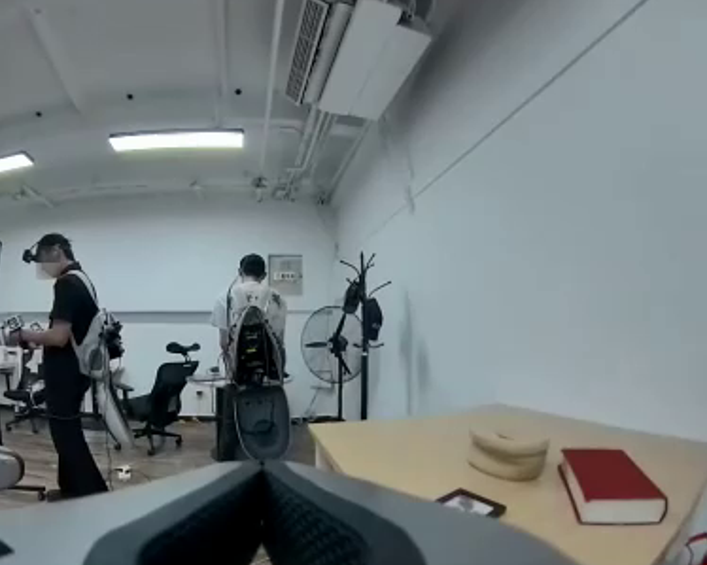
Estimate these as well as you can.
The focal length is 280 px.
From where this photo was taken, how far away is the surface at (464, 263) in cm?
Approximately 175 cm

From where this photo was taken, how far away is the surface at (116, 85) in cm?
Approximately 178 cm

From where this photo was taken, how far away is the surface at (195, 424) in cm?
Approximately 283 cm

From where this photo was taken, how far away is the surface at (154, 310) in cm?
Approximately 293 cm

